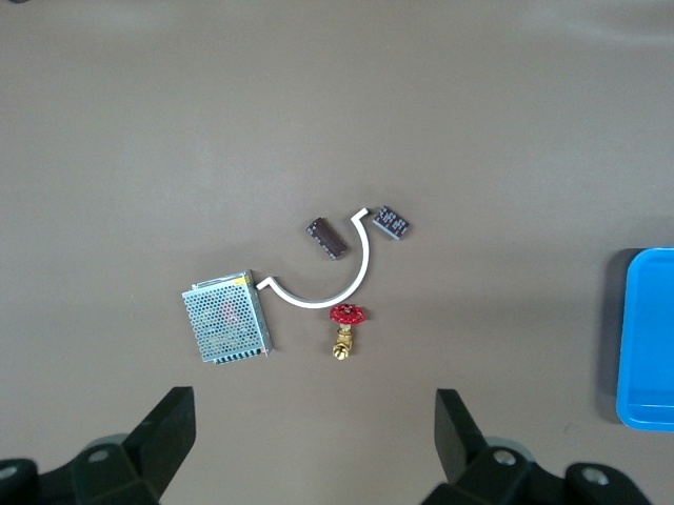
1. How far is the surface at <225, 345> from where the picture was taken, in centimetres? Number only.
60.4
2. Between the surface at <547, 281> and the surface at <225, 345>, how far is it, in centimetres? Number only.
48.3
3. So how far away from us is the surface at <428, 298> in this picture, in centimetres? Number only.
61.1
